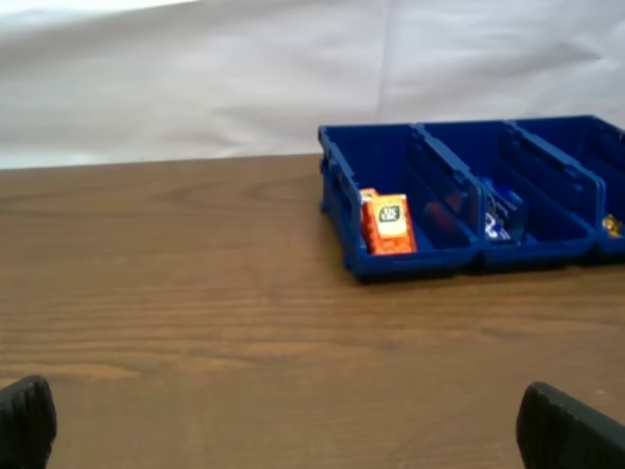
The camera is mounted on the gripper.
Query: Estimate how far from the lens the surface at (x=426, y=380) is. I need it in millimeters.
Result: 319 mm.
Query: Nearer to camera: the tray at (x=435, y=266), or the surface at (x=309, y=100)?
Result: The tray at (x=435, y=266).
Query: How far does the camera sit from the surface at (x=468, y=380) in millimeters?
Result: 320 mm.
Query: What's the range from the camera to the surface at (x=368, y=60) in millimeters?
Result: 575 mm.
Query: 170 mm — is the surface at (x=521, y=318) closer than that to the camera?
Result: No.
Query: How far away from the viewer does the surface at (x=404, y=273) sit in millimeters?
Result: 404 mm.
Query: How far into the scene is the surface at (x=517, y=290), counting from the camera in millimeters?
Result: 403 mm.
